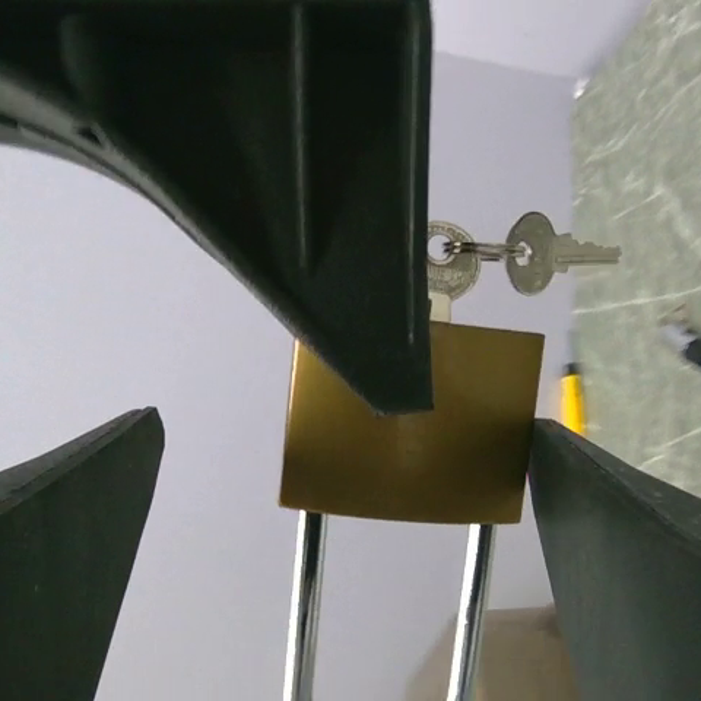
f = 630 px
Suppose the fingertips of the gripper sit at the origin. Along the camera axes, x right, y up, z backward, where is the silver key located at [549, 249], in centimeters?
(4.8, 4.2, 0.2)

Measured from the gripper fingertips, where does the brass padlock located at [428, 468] sit? Use centimeters and the camera axes x right, y up, z backward, and give x, y, z.
(1.9, -0.8, 0.9)

